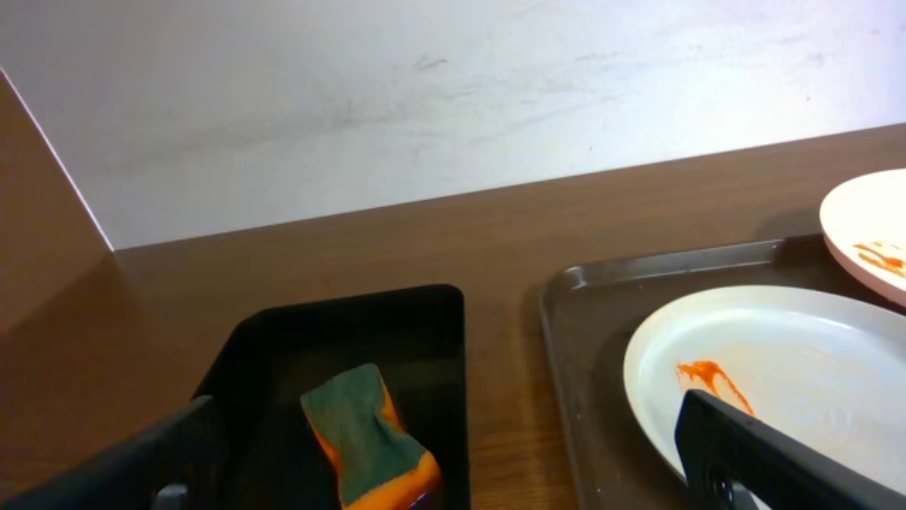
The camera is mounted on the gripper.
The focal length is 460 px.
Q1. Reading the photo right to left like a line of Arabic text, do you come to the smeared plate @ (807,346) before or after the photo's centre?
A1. Before.

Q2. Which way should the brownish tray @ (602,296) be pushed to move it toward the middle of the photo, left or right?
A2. Left.

